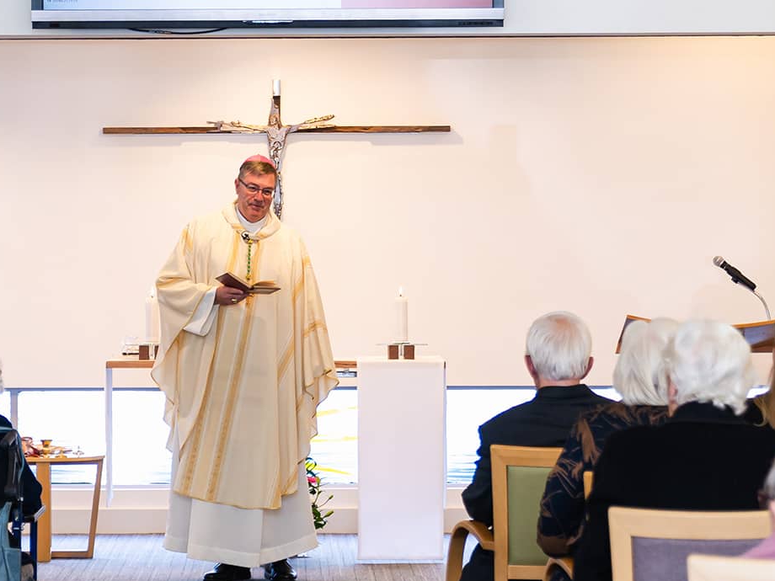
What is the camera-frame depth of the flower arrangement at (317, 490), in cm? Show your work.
Edge pixels: (310, 456), (325, 529)
Physical size parallel to the image plane ~ 35.7 cm
Apparent size = sqrt((325 - 310)**2 + (529 - 456)**2) = 75 px
Focal length ~ 1780 px
Depth = focal length * physical size / apparent size = 1780 * 35.7 / 75 = 847.3 cm
